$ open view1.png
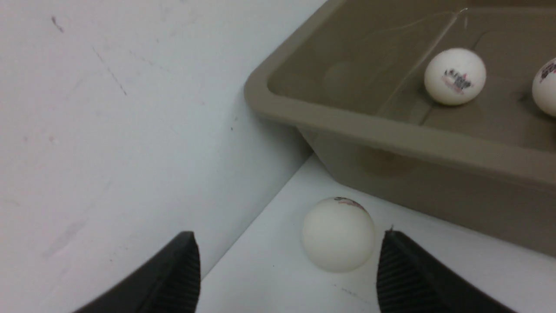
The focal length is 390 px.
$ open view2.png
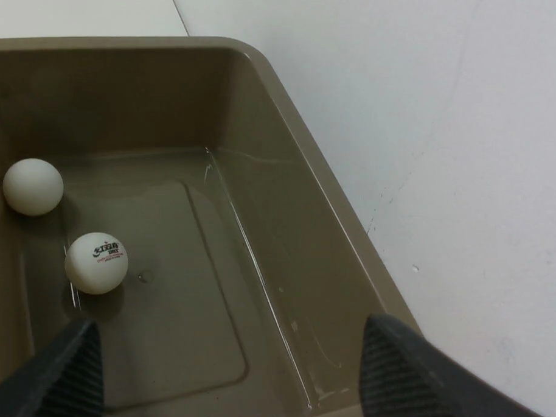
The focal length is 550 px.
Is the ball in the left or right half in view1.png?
right
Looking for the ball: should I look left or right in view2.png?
left
